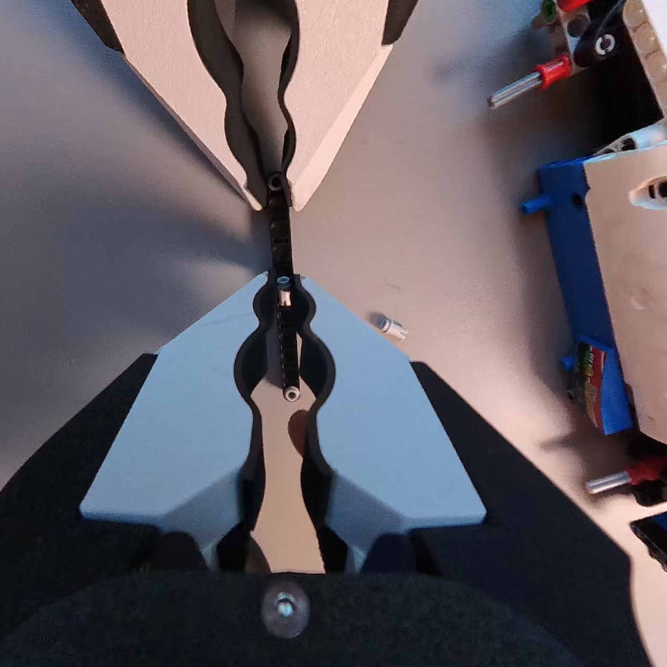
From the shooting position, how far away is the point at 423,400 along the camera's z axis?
0.286 feet

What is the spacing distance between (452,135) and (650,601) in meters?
0.240

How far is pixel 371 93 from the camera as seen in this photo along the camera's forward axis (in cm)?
14.3

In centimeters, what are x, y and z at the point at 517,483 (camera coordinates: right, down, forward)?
(2.9, 2.4, 7.4)

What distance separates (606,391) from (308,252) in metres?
0.118

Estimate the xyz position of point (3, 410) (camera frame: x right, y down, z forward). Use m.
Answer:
(-0.141, 0.033, 0.165)

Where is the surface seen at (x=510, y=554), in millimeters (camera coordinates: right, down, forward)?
(24, 31, 63)

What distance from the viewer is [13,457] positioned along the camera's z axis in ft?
0.563

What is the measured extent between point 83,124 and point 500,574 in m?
0.171

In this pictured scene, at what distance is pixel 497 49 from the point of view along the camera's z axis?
0.471 ft

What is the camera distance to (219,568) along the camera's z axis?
0.178 meters

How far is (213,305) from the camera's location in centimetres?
16.1

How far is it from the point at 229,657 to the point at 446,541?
1.31 inches

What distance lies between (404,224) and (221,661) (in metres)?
0.142

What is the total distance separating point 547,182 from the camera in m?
0.152

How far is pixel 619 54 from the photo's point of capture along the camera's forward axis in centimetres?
12.3

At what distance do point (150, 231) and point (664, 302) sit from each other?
16.7 cm

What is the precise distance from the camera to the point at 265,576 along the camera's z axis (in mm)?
53
